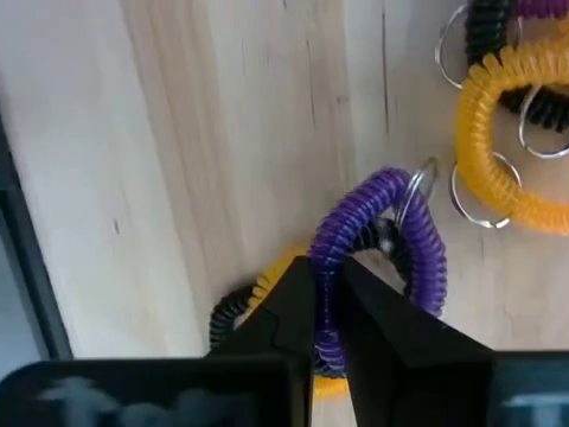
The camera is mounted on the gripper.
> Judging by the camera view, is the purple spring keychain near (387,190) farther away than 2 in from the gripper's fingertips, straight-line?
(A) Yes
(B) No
B
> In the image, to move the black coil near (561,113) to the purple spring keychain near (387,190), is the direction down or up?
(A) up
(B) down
B
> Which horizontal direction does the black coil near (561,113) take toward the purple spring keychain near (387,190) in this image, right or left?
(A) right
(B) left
B
